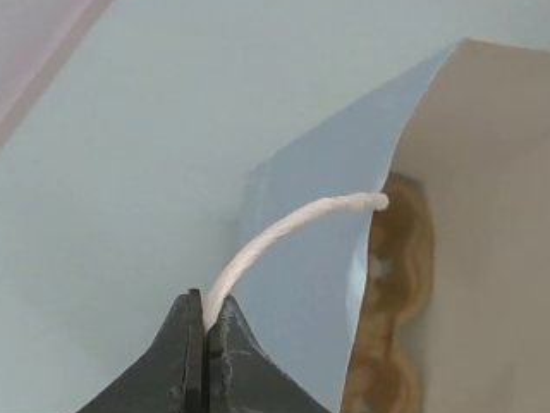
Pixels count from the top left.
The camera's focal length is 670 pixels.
the point at column 76, row 159 ↔ the point at column 213, row 188 distance (inches): 5.3
the point at column 66, row 81 ↔ the point at column 134, row 159 distance (inches): 4.7
the point at column 16, row 43 ↔ the point at column 375, row 16 distance (inches): 13.0
